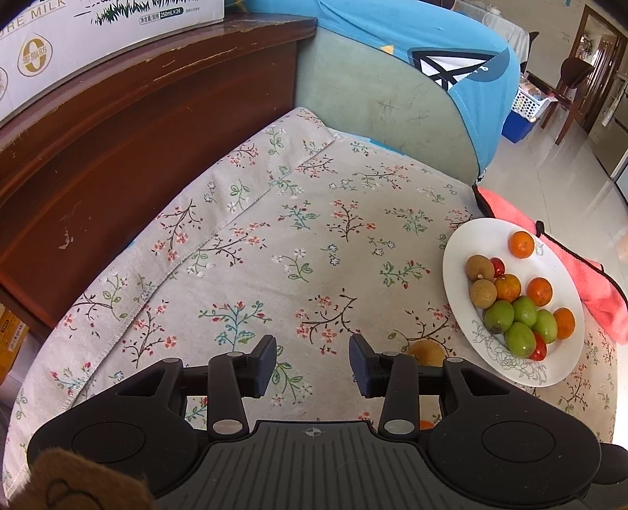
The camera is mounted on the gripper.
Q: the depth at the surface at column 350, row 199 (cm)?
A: 32.3 cm
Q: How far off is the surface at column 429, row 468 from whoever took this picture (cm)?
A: 4.6 cm
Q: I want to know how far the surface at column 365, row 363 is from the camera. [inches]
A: 4.1 in
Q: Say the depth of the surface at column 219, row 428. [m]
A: 0.060 m
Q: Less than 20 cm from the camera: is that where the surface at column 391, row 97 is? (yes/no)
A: no
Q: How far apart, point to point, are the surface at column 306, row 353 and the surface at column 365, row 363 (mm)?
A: 117 mm
